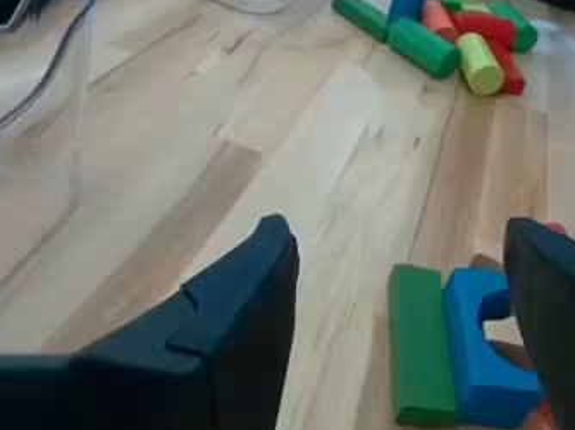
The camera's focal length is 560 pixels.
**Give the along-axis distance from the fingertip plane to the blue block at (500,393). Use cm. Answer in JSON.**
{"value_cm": 7.7}

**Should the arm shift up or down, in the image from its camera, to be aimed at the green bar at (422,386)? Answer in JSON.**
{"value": "down"}

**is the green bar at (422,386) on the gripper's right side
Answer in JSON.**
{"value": true}

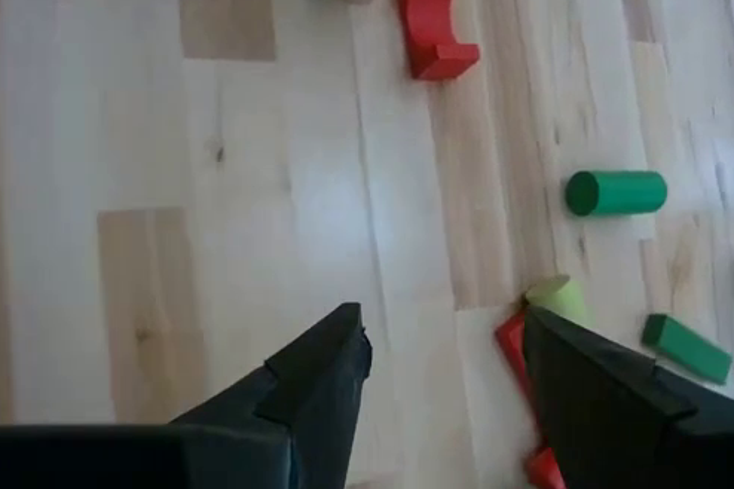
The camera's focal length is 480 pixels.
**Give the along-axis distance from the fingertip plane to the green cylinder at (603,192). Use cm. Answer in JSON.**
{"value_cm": 19.7}

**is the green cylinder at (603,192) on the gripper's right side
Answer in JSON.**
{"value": true}

